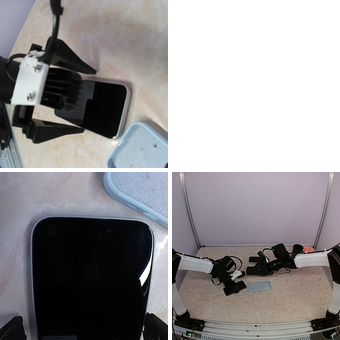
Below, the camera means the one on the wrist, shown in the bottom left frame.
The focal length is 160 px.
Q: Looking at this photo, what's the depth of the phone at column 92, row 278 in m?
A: It's 0.091m away.
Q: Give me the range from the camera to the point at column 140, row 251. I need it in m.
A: The depth is 0.091m.
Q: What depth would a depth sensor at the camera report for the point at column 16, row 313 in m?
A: Roughly 0.097m from the viewpoint.
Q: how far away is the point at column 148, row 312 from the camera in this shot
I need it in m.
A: 0.102m from the camera.
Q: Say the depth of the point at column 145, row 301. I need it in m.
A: It's 0.097m away.
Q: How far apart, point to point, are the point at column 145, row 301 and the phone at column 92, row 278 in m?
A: About 0.041m apart.
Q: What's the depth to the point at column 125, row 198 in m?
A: I'd estimate 0.081m.
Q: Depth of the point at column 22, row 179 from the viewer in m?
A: The point at column 22, row 179 sits about 0.086m away.
